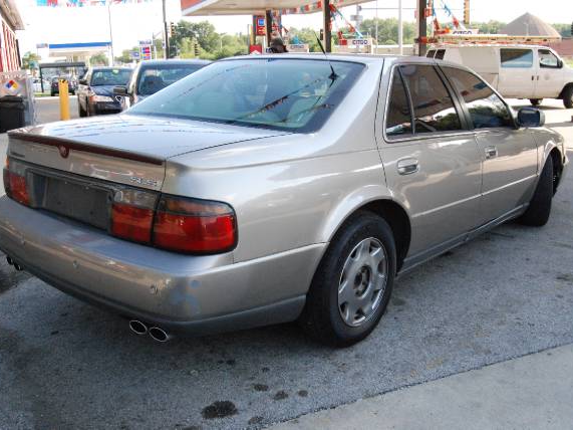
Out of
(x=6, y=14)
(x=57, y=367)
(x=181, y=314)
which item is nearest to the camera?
(x=181, y=314)

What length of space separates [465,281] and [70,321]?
269cm

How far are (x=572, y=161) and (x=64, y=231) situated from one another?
8.47 meters

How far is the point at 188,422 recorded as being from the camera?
262cm

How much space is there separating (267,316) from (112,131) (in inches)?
47.9

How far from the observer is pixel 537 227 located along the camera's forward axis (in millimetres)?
5686

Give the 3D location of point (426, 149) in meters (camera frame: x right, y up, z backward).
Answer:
(0.85, 0.40, -3.63)

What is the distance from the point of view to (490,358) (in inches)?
126

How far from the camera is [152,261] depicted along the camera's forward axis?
251 centimetres

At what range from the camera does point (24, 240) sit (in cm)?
304

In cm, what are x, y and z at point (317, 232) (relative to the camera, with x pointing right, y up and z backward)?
(15, -8, -287)

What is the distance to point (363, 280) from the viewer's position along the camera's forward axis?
331 cm

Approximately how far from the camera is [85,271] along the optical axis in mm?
2696

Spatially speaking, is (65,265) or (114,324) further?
(114,324)

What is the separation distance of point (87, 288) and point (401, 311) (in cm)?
198

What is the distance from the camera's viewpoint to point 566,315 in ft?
12.2

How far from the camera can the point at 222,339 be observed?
3396mm

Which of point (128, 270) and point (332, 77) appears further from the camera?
point (332, 77)

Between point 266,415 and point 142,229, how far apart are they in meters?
0.99

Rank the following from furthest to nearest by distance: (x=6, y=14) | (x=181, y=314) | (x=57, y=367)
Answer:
(x=6, y=14)
(x=57, y=367)
(x=181, y=314)

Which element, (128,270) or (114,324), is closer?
(128,270)

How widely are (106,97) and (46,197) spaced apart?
1125 centimetres

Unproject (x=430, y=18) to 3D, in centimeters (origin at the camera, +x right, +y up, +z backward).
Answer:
(470, 643, -1972)
